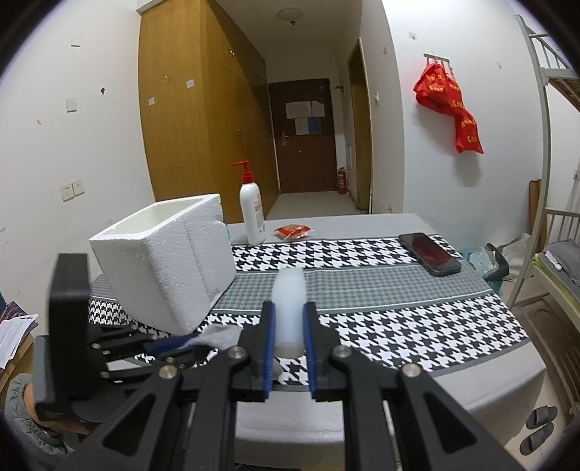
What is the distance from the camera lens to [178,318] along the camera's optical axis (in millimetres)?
266

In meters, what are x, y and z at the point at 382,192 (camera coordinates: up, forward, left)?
(0.375, 1.831, -0.788)

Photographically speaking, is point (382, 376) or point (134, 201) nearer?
point (382, 376)

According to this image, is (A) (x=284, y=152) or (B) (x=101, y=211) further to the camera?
(A) (x=284, y=152)

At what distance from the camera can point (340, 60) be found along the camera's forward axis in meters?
2.694

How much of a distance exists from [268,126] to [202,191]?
2365 mm

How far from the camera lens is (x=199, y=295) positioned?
30.9 cm

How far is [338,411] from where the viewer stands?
0.572 ft

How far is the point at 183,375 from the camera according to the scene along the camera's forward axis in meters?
0.063

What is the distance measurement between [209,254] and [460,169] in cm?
161.6

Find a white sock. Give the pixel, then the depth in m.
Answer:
(221, 336), 0.195 m

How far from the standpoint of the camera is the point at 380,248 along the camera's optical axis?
46.9 centimetres

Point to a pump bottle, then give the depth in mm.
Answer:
(252,208), 510 mm

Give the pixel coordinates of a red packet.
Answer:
(292,231)

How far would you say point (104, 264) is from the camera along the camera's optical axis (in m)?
0.268

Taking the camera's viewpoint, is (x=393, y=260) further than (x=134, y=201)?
No

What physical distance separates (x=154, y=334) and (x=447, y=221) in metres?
1.725

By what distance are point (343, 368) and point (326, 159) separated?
4035 millimetres

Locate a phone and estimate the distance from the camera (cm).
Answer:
(428, 254), 40.2 cm

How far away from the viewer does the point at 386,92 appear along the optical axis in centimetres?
131.6

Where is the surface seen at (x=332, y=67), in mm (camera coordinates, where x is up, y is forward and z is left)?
(2899, 3083, -724)
